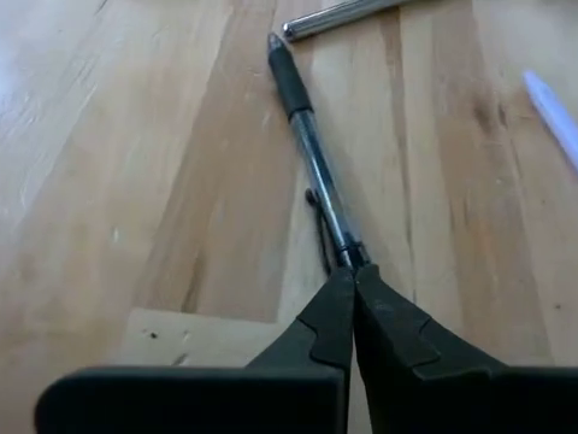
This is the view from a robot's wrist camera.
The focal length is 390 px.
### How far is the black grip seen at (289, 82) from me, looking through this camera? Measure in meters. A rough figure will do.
About 0.17 m.

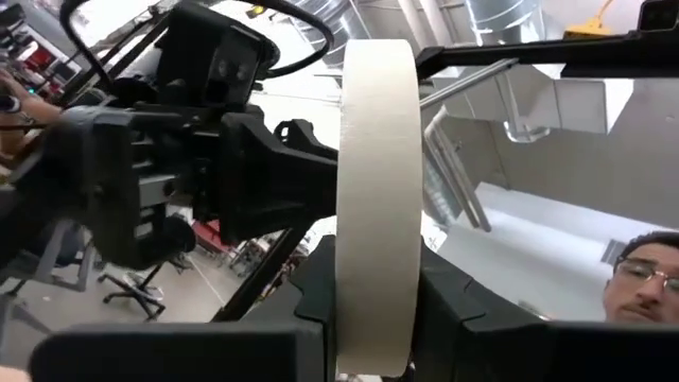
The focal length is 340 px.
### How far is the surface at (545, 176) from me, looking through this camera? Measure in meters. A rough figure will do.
About 3.23 m.

